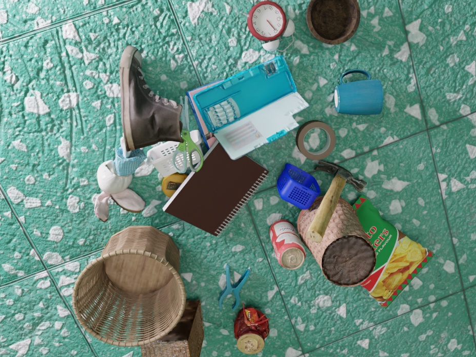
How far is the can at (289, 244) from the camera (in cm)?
113.0
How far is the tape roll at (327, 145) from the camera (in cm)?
114.3
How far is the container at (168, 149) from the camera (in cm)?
106.9
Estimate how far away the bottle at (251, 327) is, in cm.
121.1
